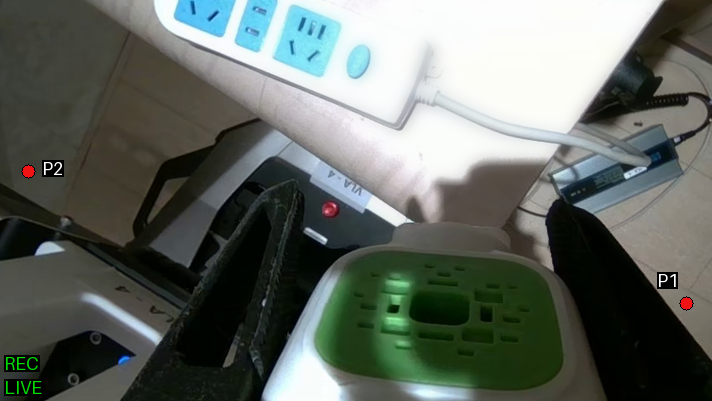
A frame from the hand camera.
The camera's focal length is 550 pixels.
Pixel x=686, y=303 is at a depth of 107.9 centimeters.
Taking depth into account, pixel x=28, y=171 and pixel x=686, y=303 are 154.5 centimeters apart.
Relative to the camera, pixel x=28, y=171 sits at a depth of 139.5 centimeters.
